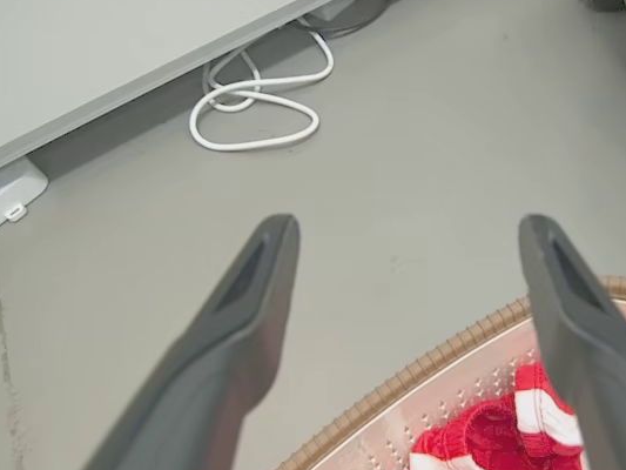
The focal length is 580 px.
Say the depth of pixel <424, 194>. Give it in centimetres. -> The camera is 55.5 cm from pixel <424, 194>.
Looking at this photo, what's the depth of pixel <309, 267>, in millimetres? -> 548 mm or so.
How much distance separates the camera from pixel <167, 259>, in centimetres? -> I'd estimate 60.1 cm.
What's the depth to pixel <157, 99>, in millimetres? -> Depth: 735 mm.
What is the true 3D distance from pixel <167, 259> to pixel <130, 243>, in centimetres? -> 4.9 cm or so.
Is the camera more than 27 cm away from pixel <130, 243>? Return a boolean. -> True
